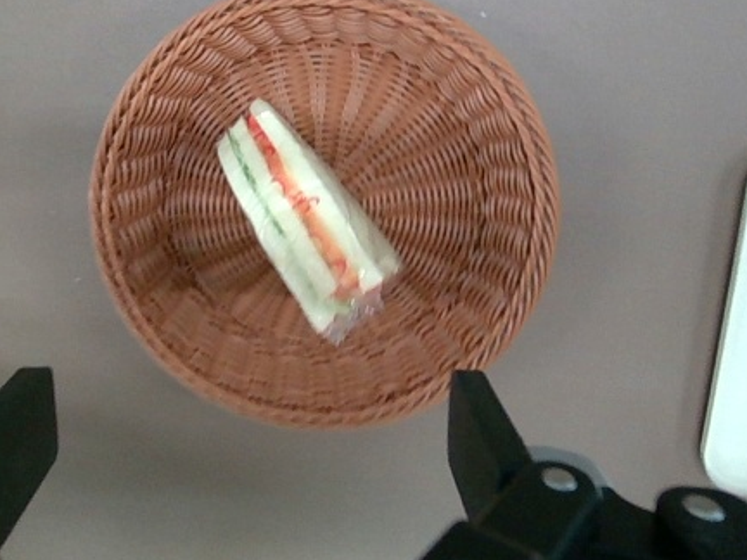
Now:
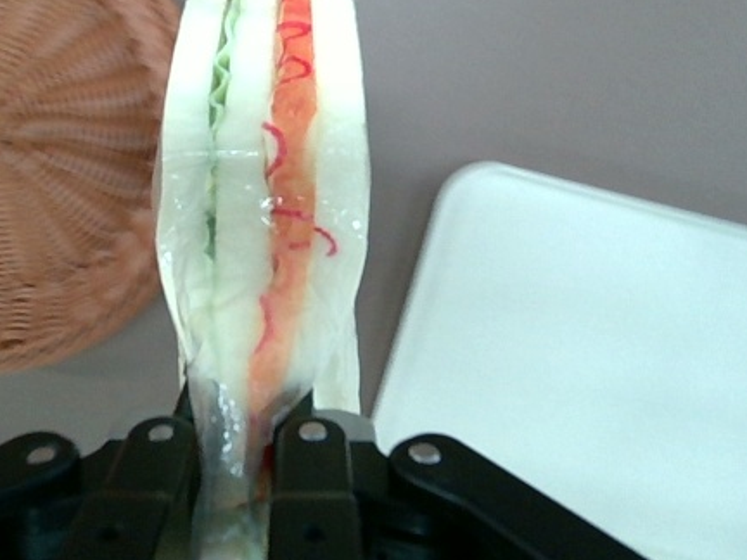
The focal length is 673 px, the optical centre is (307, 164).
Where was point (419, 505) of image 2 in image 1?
on the gripper
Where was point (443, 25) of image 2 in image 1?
[727, 25]
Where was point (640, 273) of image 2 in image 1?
out of view
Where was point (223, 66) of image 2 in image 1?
out of view
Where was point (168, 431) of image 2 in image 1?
on the gripper
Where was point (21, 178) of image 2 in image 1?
hidden
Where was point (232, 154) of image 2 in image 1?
out of view
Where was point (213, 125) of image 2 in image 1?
out of view
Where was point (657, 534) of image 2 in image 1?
out of view
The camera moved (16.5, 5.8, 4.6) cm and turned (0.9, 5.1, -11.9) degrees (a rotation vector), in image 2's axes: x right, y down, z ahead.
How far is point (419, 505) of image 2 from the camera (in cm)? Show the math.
In image 1: it moves with the camera, so can't triangulate
Depth ≈ 10.3 cm
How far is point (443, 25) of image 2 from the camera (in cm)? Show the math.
In image 1: (727, 25)
Lens distortion: small
Without the rotation = (727, 25) rotated by (-0.9, -5.1, 11.9) degrees = (665, 121)
Shift in x = 665 - 443 = 222 px
Pixels from centre = 665 - 307 = 358 px
Depth = (focal length × move right - pixels from centre × move ahead) / shift = (673 × 16.5 - 358 × 4.6) / 222 = (11104.5 - 1646.8) / 222 = 9457.7 / 222 = 42.6 cm
